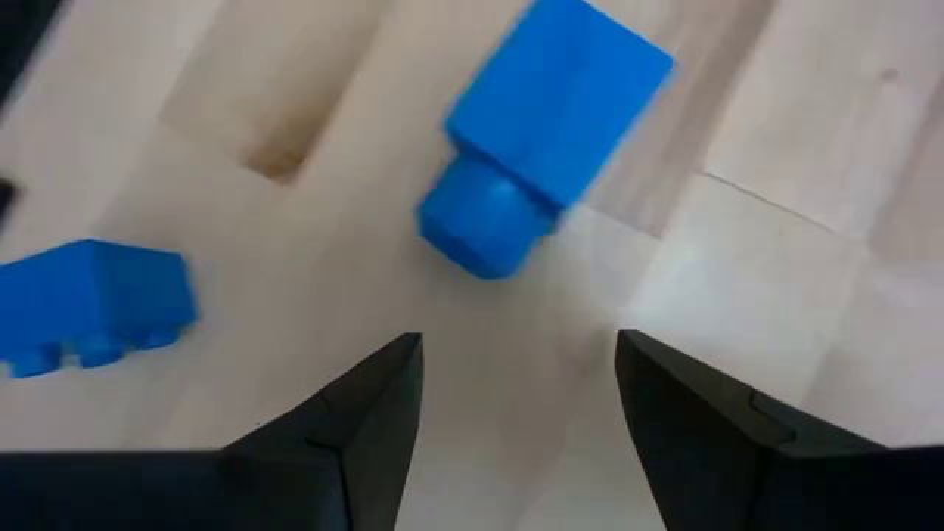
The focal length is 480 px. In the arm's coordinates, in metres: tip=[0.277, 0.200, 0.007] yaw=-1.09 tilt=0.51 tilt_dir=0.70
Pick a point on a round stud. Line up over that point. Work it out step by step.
Round stud: pixel (484, 219)
Where the gripper would land: (523, 347)
Error right in the image: about -0.007 m
Error up in the image: about 0.027 m
Image right, in the arm's axes = (cos(yaw), sin(yaw)) = (cos(-1.09), sin(-1.09)) = (0.462, -0.887)
Image up, in the arm's axes = (-sin(yaw), cos(yaw)) = (0.887, 0.462)
Move = error right * image right + error up * image up = -0.007 * (0.462, -0.887) + 0.027 * (0.887, 0.462) = (0.021, 0.019) m
Target = tip + move = (0.277, 0.200) + (0.021, 0.019) = (0.298, 0.219) m
Distance to move = sqrt(0.021^2 + 0.019^2) = 0.028 m
Lined up already (within 0.02 m)? 0.028 >= 0.02, so no
